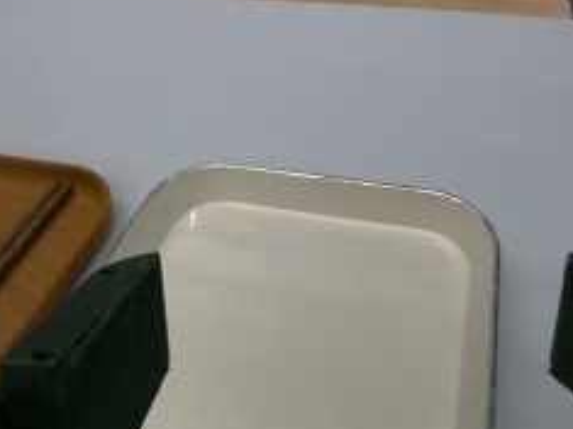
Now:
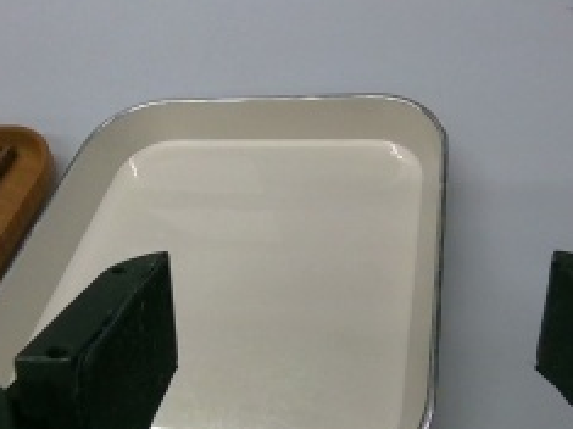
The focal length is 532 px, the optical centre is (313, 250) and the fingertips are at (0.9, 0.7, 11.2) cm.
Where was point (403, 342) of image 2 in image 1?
out of view
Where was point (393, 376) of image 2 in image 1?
out of view
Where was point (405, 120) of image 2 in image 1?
[458, 218]
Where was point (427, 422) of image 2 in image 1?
out of view
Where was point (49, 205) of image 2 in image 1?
[114, 253]
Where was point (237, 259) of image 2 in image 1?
[290, 327]
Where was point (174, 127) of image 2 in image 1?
[234, 190]
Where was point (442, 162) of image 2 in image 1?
[494, 265]
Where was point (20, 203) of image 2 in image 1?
[81, 245]
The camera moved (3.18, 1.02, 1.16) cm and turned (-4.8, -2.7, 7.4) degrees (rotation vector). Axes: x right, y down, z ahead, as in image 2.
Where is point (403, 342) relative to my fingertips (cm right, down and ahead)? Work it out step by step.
In image 1: out of view, so can't triangulate
Depth ≈ 16.4 cm
Right of the camera = (x − centre x) × depth ÷ focal length = (403 − 313) × 16.4 ÷ 532 = 2.8 cm
Down from the camera = (y − centre y) × depth ÷ focal length = (342 − 250) × 16.4 ÷ 532 = 2.8 cm
From the fingertips = (right, down, depth) − fingertips = (2.8, 2.8, 16.4) − (0.9, 0.7, 11.2) = (1.9, 2.1, 5.2) cm
Between the fingers? no
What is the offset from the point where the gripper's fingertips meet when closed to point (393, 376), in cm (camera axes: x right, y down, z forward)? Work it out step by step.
In image 1: out of view, so can't triangulate
Depth ≈ 15.8 cm
Right of the camera = (x − centre x) × depth ÷ focal length = (393 − 313) × 15.8 ÷ 532 = 2.4 cm
Down from the camera = (y − centre y) × depth ÷ focal length = (376 − 250) × 15.8 ÷ 532 = 3.7 cm
From the fingertips = (right, down, depth) − fingertips = (2.4, 3.7, 15.8) − (0.9, 0.7, 11.2) = (1.5, 3.0, 4.6) cm
Between the fingers? no
